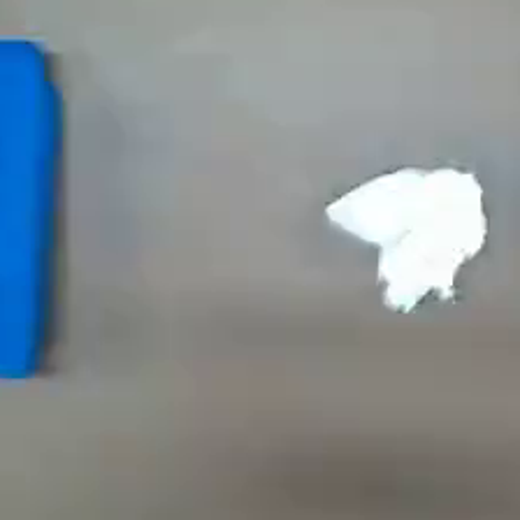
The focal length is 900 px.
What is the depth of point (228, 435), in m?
0.534
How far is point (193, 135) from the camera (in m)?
0.506
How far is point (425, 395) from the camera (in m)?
0.533
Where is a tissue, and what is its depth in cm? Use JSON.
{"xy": [409, 240], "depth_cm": 51.4}
